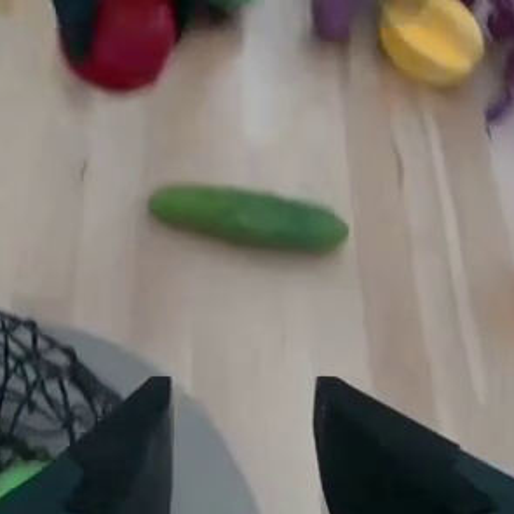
Quick check: the cucumber near 250,216 wider than 20 millimetres? Answer yes or no. yes
What's the overall length of the cucumber near 250,216? Answer in a sentence. It comes to about 165 millimetres.
